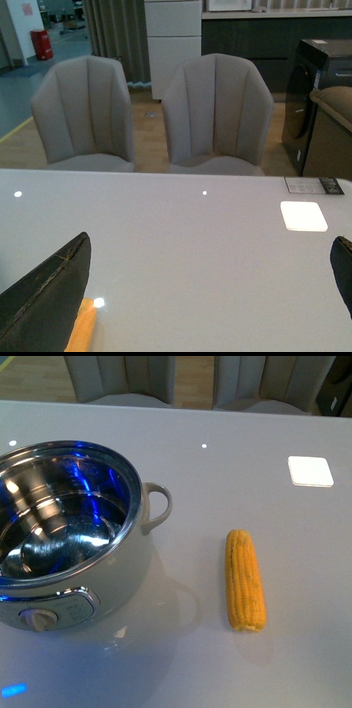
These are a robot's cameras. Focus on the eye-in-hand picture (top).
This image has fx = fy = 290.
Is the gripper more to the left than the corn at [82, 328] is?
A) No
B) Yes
A) No

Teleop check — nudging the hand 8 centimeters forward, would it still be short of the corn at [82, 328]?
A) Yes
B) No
A) Yes

